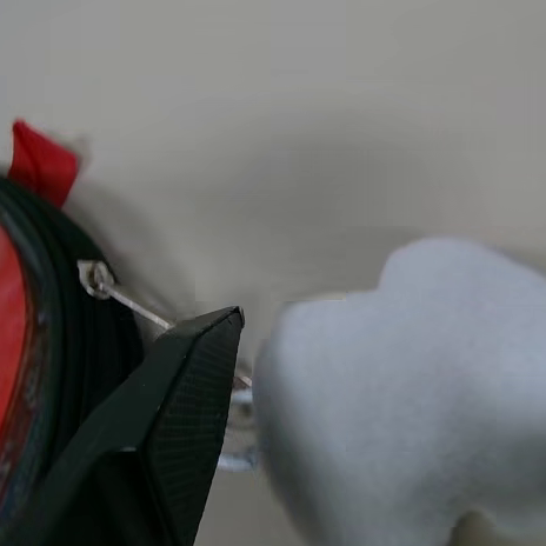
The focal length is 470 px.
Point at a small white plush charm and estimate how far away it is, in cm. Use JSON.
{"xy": [423, 400], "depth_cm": 7.6}
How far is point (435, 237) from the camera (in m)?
0.122
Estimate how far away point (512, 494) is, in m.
0.074
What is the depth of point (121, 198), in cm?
15.2
